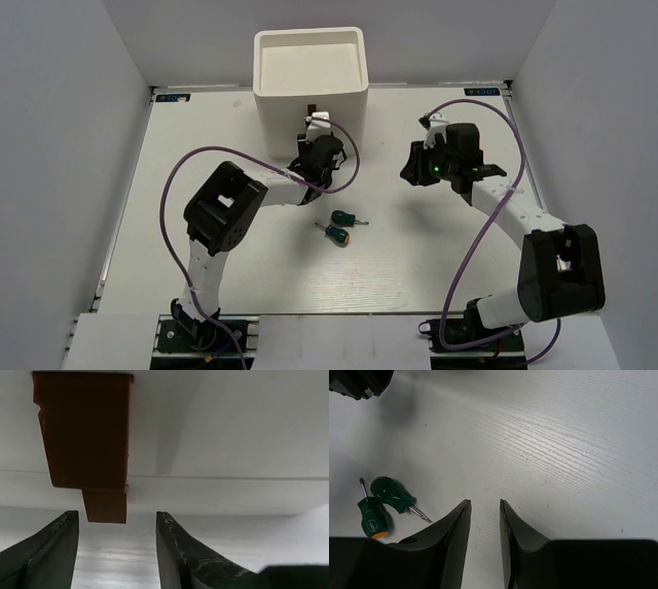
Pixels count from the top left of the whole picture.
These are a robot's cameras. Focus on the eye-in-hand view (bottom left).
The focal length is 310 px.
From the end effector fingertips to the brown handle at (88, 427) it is 9 centimetres.
